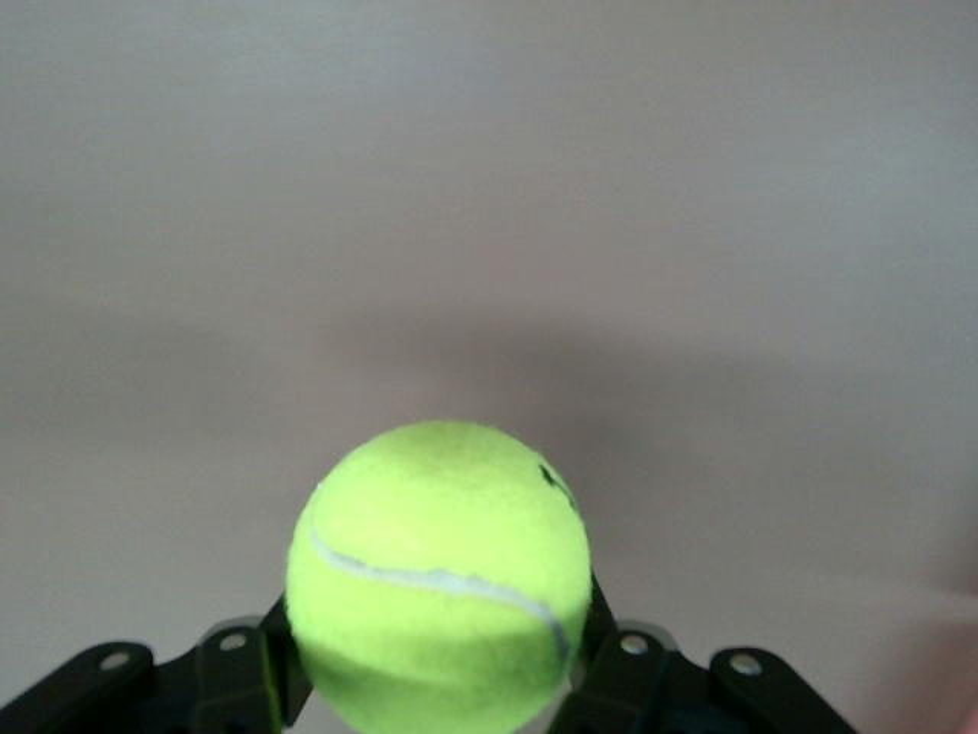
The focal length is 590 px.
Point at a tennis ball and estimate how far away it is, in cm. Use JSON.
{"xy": [439, 565], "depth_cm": 10.8}
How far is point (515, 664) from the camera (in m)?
0.108
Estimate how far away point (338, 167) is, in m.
0.294
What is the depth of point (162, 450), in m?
0.338
